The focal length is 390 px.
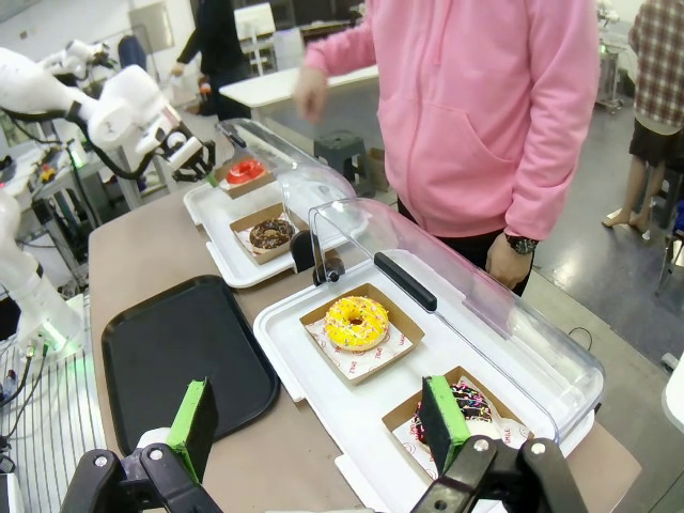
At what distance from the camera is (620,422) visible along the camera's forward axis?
3.584ft

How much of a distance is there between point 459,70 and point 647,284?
1751 mm

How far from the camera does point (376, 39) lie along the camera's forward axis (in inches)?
22.59

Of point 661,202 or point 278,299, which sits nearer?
point 278,299

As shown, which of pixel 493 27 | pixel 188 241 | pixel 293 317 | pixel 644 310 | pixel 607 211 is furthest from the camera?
pixel 607 211

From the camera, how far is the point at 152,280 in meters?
0.753

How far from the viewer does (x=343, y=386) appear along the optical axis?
510 mm

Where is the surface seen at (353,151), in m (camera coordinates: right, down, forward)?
(0.087, -0.602, 1.938)

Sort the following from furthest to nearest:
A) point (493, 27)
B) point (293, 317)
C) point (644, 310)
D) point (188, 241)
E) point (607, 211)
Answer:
point (607, 211)
point (644, 310)
point (188, 241)
point (293, 317)
point (493, 27)

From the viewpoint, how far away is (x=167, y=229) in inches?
35.19

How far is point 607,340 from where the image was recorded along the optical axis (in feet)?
4.478

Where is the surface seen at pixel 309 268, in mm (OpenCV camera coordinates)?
(-48, 0, 699)

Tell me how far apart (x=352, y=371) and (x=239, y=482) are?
210mm

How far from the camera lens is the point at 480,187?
573mm

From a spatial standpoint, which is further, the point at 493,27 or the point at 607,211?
the point at 607,211

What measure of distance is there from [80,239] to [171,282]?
5.534 ft

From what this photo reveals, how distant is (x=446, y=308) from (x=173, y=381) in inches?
16.87

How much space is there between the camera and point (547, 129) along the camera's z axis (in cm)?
44.1

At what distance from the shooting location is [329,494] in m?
0.411

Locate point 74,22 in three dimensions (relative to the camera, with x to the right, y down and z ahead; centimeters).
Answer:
(-292.0, -273.8, 298.5)

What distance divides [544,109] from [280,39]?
4.089 m

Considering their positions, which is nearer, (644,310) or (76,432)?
(76,432)

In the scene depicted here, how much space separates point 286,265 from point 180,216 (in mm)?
410
